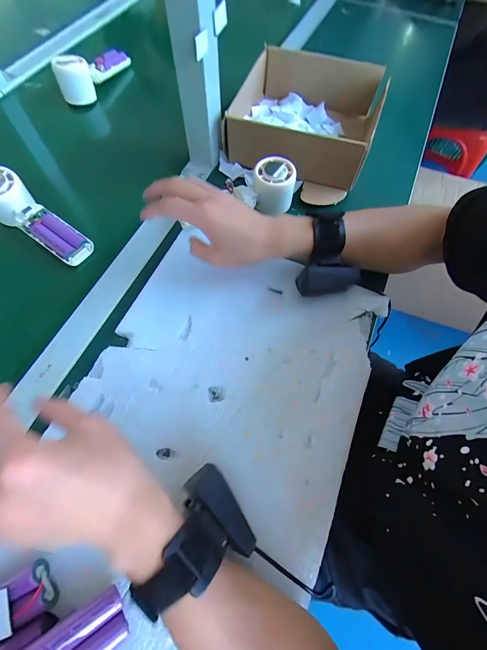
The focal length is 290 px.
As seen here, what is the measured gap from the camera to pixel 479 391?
0.746 feet

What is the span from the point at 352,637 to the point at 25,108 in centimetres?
108.0

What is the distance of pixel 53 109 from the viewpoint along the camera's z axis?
57.8 cm

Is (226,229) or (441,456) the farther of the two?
(226,229)

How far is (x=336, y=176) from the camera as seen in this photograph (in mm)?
431

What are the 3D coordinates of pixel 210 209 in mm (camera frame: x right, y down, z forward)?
(-33, -114, 291)

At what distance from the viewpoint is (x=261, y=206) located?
1.373ft

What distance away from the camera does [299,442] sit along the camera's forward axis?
0.957ft

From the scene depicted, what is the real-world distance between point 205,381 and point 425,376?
0.290m

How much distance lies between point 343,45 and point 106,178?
52.7 cm

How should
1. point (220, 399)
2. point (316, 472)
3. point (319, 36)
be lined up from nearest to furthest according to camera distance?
point (316, 472) < point (220, 399) < point (319, 36)

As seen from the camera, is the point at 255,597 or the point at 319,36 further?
the point at 319,36

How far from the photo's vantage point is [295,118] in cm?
48.6

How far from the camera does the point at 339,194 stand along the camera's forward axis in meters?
0.449

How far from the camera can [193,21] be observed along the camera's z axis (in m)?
0.307

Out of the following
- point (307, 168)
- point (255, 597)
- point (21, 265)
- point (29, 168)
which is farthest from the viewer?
point (29, 168)

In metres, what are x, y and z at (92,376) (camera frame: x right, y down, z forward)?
(-0.162, 0.056, 0.317)

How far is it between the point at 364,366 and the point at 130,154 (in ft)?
2.128

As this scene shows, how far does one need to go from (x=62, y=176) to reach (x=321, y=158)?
1.943 ft

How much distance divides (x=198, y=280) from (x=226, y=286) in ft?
0.115

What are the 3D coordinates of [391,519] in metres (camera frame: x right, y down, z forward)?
(0.130, 0.171, 0.260)

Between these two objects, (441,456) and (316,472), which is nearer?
(441,456)

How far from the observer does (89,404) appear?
0.983 feet
